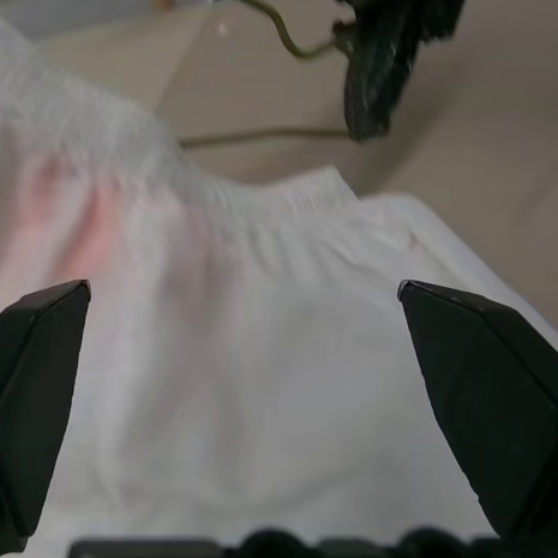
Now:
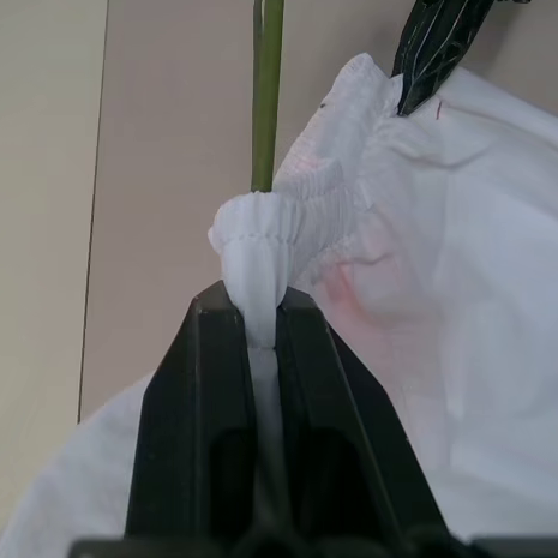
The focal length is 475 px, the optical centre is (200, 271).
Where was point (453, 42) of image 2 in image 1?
moved
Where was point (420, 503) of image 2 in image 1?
on the gripper
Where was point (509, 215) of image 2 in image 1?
hidden
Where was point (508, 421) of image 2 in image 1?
out of view
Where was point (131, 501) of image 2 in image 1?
on the gripper
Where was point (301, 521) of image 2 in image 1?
on the gripper
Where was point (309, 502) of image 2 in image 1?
on the gripper
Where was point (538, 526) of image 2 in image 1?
out of view
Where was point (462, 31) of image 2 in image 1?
moved
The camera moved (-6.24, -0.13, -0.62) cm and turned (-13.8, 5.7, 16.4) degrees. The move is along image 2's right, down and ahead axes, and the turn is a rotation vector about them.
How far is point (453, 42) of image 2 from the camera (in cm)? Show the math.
In image 1: it moved, so can't triangulate
Estimated depth ≈ 22.1 cm
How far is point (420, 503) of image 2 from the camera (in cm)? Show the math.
In image 1: it moves with the camera, so can't triangulate
Estimated depth ≈ 5.6 cm
